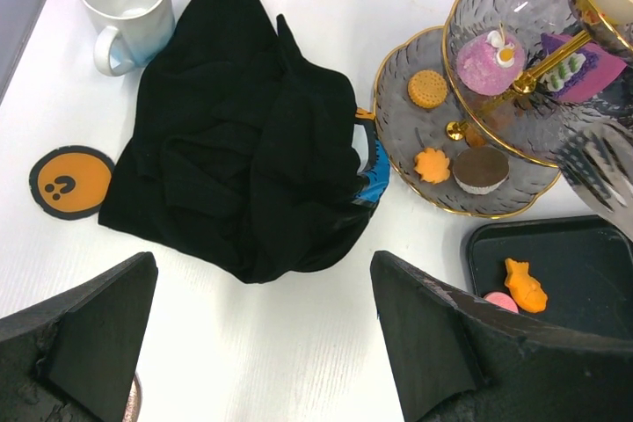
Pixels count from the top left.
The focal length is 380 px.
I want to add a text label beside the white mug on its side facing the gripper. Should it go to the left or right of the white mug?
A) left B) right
B) right

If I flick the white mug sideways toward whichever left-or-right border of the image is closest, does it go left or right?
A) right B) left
B) left

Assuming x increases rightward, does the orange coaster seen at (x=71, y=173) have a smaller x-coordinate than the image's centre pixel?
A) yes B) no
A) yes

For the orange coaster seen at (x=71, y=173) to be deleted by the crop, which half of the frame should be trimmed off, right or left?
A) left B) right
A) left

